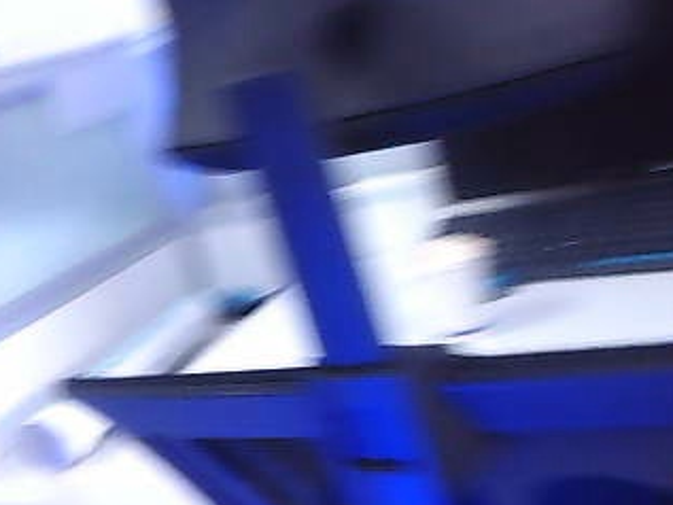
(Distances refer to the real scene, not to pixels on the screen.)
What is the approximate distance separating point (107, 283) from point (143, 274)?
0.263ft

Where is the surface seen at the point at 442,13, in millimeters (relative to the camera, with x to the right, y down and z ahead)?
(44, -101, 421)

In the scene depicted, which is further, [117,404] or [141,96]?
[141,96]

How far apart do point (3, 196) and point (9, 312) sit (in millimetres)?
156

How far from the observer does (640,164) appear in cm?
121.6

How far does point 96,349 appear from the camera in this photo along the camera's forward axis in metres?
1.311

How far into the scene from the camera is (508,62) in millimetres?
416

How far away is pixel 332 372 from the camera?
0.453m

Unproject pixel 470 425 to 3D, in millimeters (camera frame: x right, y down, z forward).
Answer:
(63, 82, 464)

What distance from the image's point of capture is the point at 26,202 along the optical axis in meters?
1.262

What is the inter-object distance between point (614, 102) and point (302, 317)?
2.840ft

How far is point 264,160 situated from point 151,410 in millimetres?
197

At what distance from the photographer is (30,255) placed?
1.246 metres

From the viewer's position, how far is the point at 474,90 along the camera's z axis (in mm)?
416

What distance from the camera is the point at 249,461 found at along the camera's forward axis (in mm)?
558

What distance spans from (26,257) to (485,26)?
95.3cm

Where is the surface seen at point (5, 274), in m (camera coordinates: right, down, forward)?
(-0.423, 0.028, 1.202)

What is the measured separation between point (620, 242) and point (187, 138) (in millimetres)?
786

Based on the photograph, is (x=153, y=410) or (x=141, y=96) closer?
(x=153, y=410)

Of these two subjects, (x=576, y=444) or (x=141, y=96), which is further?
(x=141, y=96)

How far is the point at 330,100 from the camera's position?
1.413 ft
